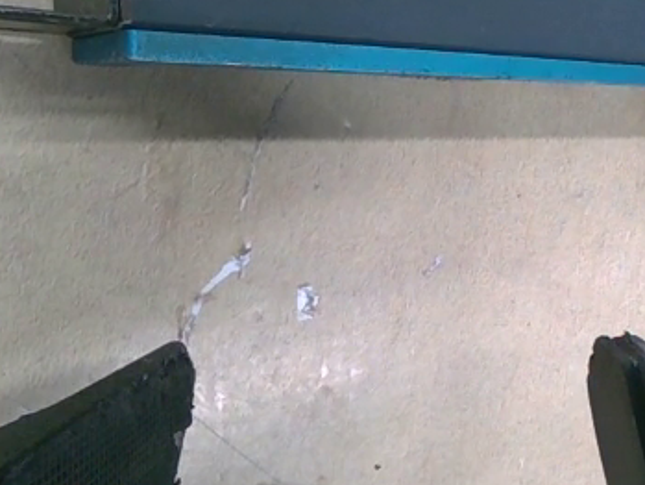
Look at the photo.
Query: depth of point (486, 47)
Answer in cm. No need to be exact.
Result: 15 cm
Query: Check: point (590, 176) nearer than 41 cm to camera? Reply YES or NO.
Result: YES
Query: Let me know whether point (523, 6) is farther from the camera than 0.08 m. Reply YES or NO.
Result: YES
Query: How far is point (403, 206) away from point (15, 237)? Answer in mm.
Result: 88 mm
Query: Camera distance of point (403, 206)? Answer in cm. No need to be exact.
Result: 20 cm
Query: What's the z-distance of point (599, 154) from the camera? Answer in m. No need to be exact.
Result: 0.23 m
